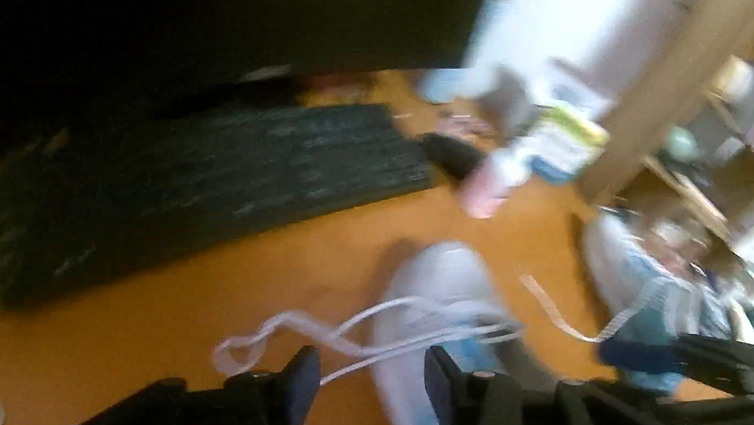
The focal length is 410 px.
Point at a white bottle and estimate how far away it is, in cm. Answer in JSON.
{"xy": [487, 186], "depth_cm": 42.4}
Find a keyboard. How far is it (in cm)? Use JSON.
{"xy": [101, 208], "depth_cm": 24.7}
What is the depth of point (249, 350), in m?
0.269
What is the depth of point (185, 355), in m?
0.247
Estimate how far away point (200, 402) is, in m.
0.086
